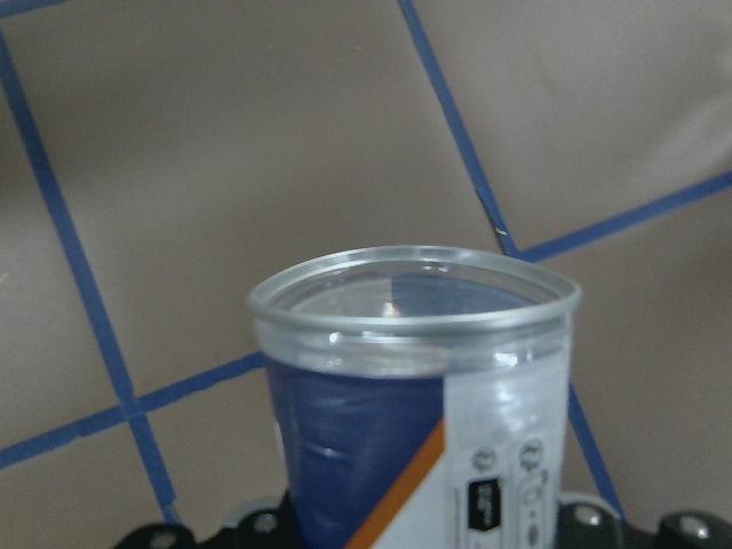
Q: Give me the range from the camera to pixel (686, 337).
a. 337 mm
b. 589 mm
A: a.
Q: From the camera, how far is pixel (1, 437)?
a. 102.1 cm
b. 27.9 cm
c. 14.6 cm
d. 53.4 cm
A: b.
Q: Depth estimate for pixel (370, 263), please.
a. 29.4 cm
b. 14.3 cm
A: a.
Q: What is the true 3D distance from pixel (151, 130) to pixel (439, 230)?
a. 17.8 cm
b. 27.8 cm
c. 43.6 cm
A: a.
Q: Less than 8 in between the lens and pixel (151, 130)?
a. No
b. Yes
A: a.
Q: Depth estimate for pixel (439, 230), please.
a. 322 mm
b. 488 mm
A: a.
